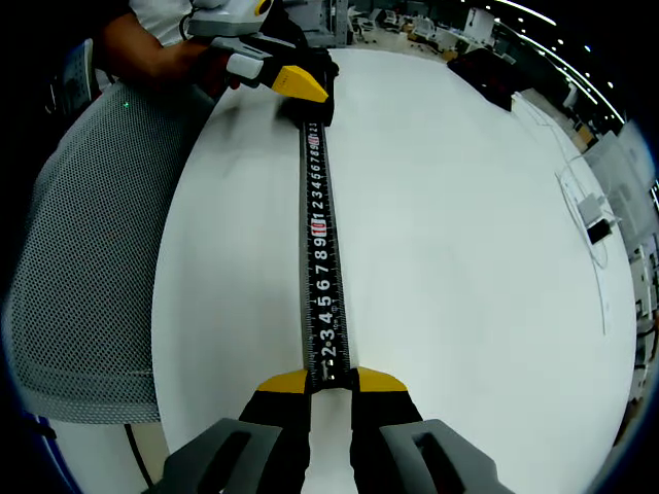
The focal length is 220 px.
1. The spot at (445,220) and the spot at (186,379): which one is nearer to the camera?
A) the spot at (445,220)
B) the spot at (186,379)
B
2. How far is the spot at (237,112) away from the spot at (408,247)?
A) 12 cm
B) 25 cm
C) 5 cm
B
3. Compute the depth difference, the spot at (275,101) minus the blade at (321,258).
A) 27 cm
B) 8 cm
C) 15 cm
B
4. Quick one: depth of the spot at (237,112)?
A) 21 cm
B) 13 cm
A
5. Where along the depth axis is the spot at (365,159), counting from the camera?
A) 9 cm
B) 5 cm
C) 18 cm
C
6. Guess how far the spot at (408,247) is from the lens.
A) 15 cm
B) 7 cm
A
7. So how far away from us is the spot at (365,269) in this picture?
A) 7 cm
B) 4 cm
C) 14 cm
C
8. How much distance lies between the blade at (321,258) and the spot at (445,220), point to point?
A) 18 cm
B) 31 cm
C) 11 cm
C
